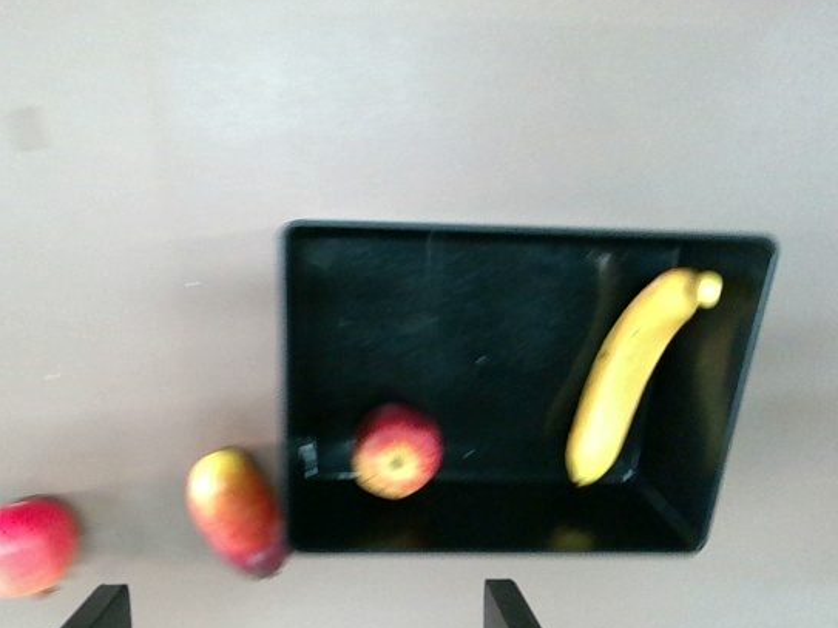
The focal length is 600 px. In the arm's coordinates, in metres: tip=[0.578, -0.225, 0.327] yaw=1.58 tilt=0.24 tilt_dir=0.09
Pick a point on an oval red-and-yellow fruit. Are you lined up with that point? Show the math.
Oval red-and-yellow fruit: pixel (236, 509)
Where the gripper would land: (327, 311)
Offset right in the image ≈ -0.077 m
Offset up in the image ≈ -0.152 m
Image right, in the arm's axes = (cos(yaw), sin(yaw)) = (cos(1.58), sin(1.58)) = (-0.009, 1.000)
Image up, in the arm's axes = (-sin(yaw), cos(yaw)) = (-1.000, -0.009)
Move = offset right × image right + offset up × image up = -0.077 × (-0.009, 1.000) + (-0.152) × (-1.000, -0.009) = (0.153, -0.076) m
Goal = tip + move = (0.578, -0.225) + (0.153, -0.076) = (0.731, -0.301) m
Length of the move = √(0.153² + (-0.076)²) = 0.171 m
Lined up (within 0.02 m)? 0.171 ≥ 0.02, so no
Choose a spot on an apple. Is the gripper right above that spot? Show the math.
Apple: pixel (398, 448)
Where the gripper would land: (327, 311)
Offset right in the image ≈ 0.052 m
Offset up in the image ≈ -0.093 m
Image right, in the arm's axes = (cos(yaw), sin(yaw)) = (cos(1.58), sin(1.58)) = (-0.009, 1.000)
Image up, in the arm's axes = (-sin(yaw), cos(yaw)) = (-1.000, -0.009)
Move = offset right × image right + offset up × image up = 0.052 × (-0.009, 1.000) + (-0.093) × (-1.000, -0.009) = (0.093, 0.053) m
Goal = tip + move = (0.578, -0.225) + (0.093, 0.053) = (0.671, -0.172) m
Length of the move = √(0.093² + 0.053²) = 0.107 m
Lined up (within 0.02 m)? 0.107 ≥ 0.02, so no
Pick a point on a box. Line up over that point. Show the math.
Box: pixel (513, 253)
Where the gripper would land: (327, 311)
Offset right in the image ≈ 0.148 m
Offset up in the image ≈ 0.044 m
Image right, in the arm's axes = (cos(yaw), sin(yaw)) = (cos(1.58), sin(1.58)) = (-0.009, 1.000)
Image up, in the arm's axes = (-sin(yaw), cos(yaw)) = (-1.000, -0.009)
Move = offset right × image right + offset up × image up = 0.148 × (-0.009, 1.000) + 0.044 × (-1.000, -0.009) = (-0.045, 0.148) m
Goal = tip + move = (0.578, -0.225) + (-0.045, 0.148) = (0.533, -0.077) m
Length of the move = √((-0.045)² + 0.148²) = 0.155 m
Lined up to begin with (within 0.02 m)? 0.155 ≥ 0.02, so no
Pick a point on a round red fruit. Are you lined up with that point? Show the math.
Round red fruit: pixel (19, 546)
Where the gripper would land: (327, 311)
Offset right in the image ≈ -0.252 m
Offset up in the image ≈ -0.173 m
Image right, in the arm's axes = (cos(yaw), sin(yaw)) = (cos(1.58), sin(1.58)) = (-0.009, 1.000)
Image up, in the arm's axes = (-sin(yaw), cos(yaw)) = (-1.000, -0.009)
Move = offset right × image right + offset up × image up = -0.252 × (-0.009, 1.000) + (-0.173) × (-1.000, -0.009) = (0.175, -0.250) m
Goal = tip + move = (0.578, -0.225) + (0.175, -0.250) = (0.753, -0.475) m
Length of the move = √(0.175² + (-0.250)²) = 0.305 m
Lined up (within 0.02 m)? 0.305 ≥ 0.02, so no
